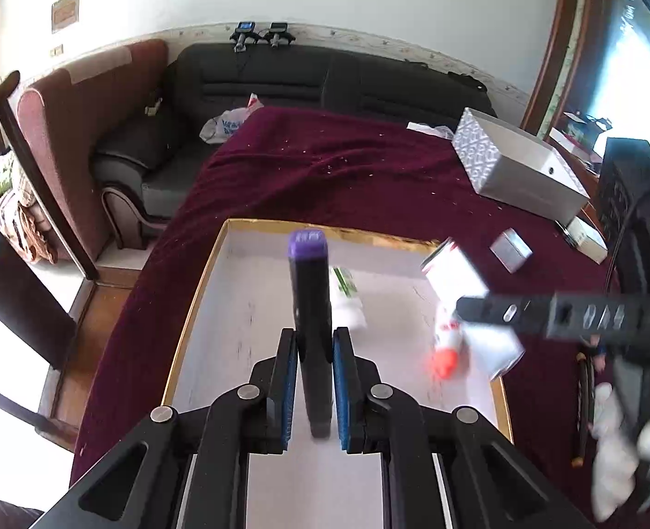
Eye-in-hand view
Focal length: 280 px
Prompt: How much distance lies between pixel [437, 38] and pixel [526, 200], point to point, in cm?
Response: 141.2

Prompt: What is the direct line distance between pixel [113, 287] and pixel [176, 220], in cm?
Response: 39.3

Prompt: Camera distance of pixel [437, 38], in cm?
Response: 115.7

